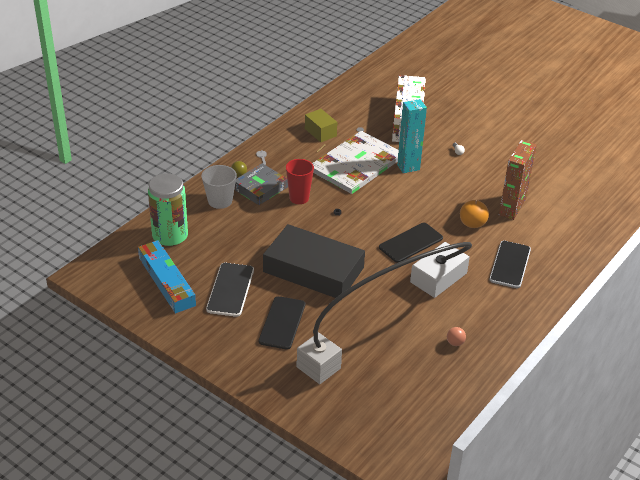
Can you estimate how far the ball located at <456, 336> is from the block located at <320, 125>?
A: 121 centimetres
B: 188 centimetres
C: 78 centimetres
C
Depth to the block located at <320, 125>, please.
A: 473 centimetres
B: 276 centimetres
B
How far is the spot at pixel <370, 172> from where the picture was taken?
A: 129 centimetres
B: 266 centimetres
B
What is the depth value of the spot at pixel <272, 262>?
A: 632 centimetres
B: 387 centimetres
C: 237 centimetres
C
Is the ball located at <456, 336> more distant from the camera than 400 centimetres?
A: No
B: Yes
A
